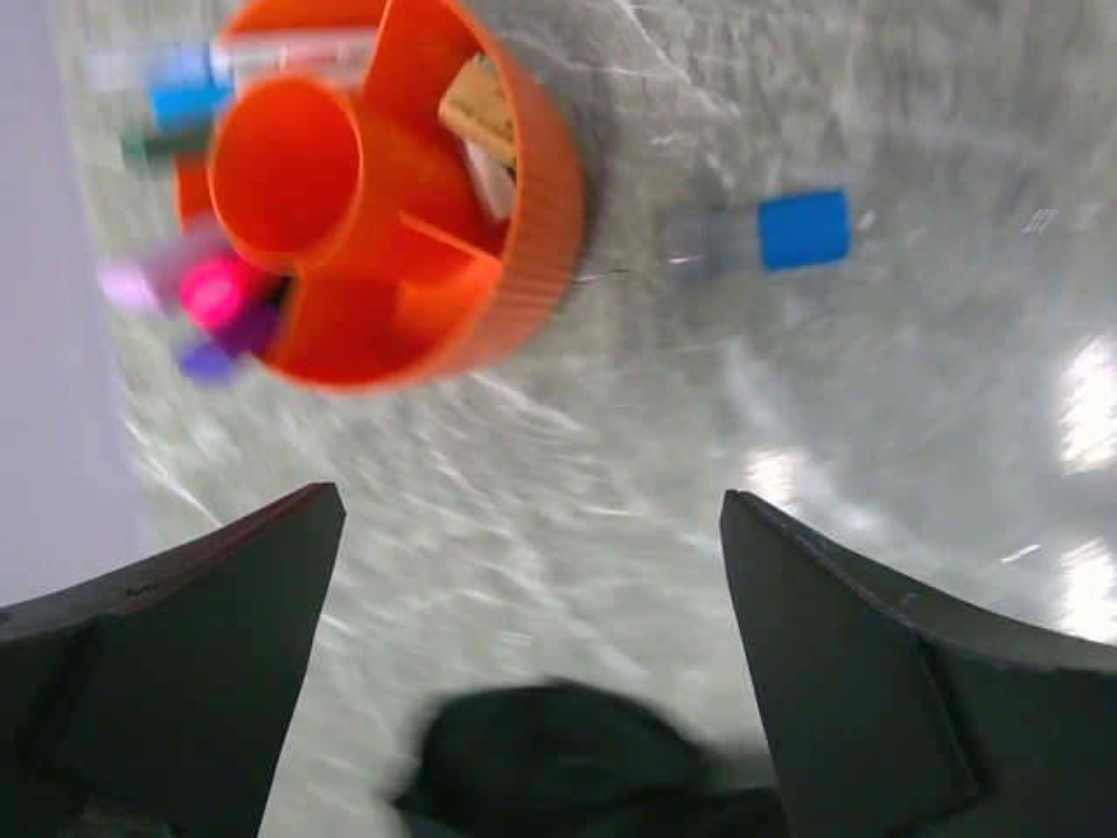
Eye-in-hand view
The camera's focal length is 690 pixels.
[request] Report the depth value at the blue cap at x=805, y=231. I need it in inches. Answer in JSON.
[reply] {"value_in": 9.8}
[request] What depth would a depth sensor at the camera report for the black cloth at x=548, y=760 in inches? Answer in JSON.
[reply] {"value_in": 13.2}
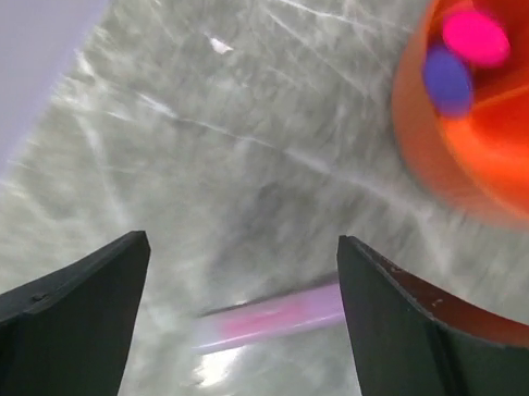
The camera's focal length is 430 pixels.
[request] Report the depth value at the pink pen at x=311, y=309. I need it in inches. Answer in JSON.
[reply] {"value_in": 10.8}
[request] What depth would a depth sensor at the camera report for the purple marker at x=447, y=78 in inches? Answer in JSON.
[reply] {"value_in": 6.1}
